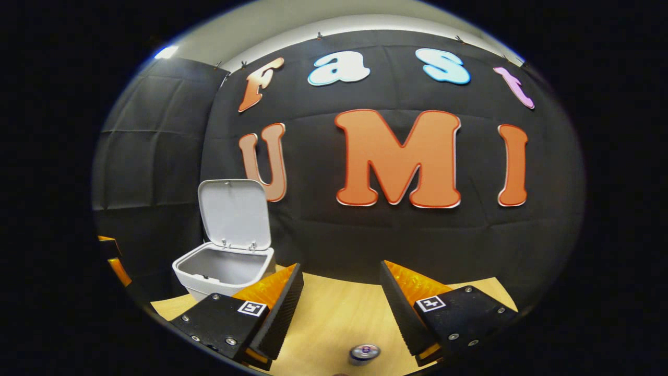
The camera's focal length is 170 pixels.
Q: Could you check if the wooden table seen at x=339, y=313 is closer to the camera than 70cm?
A: Yep.
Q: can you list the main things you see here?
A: i see a white bin with a lid, a wooden table, a small round object, big colorful letters, a black backdrop and two gripper fingers.
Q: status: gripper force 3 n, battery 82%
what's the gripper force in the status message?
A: 3 n
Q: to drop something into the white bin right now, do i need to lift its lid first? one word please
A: no
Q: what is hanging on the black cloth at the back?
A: big colorful letters are hanging on the black cloth.
